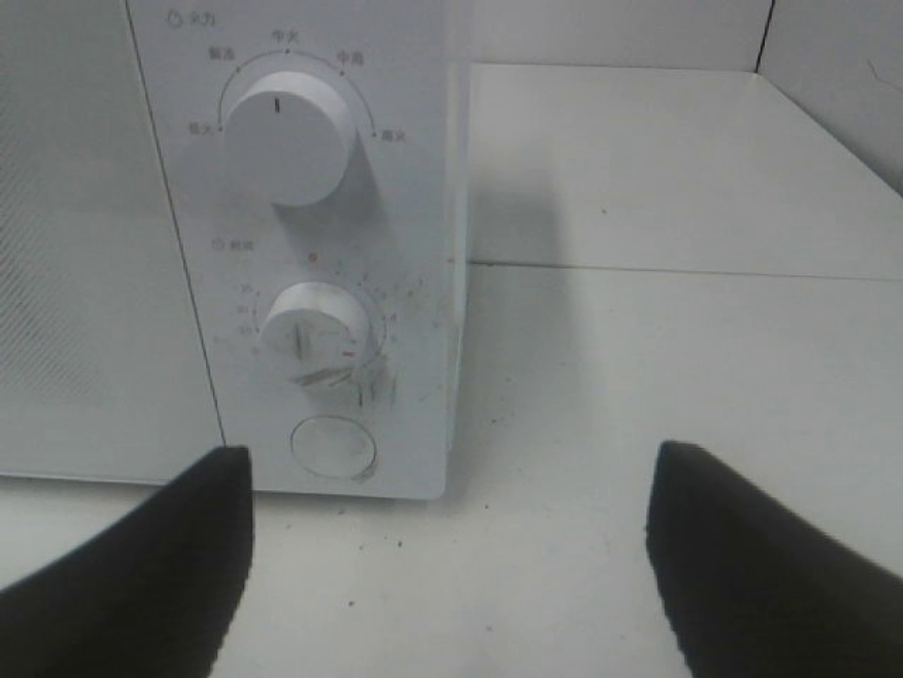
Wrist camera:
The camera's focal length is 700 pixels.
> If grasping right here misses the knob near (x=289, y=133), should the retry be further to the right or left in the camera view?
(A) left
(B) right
(A)
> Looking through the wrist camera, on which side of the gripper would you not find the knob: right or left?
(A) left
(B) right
(B)
